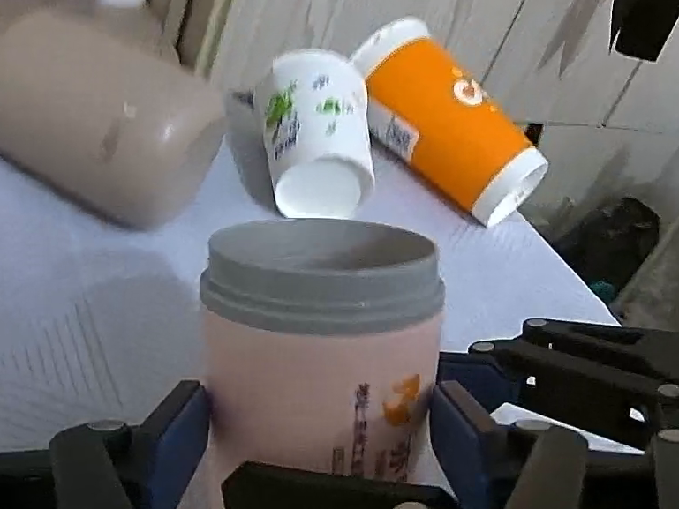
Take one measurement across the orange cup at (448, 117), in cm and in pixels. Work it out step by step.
Actual size ≈ 7.0 cm
Opposite edges: (403, 159), (481, 88)
Size in the image = √((481 - 403)² + (159 - 88)²) = 105 px
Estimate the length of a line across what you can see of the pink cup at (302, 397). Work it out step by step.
Actual size ≈ 4.8 cm
Opposite edges: (211, 397), (427, 397)
Size in the image = 427 - 211 = 216 px
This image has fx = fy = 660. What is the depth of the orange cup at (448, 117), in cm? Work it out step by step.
Distance from the camera = focal length · actual size / size in the image = 660 · 7.0 / 105 = 44.0 cm
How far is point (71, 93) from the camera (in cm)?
26.3
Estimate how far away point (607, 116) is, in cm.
107.7
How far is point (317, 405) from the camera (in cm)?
13.2
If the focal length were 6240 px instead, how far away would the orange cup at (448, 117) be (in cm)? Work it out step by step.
Distance from the camera = focal length · actual size / size in the image = 6240 · 7.0 / 105 = 416.0 cm
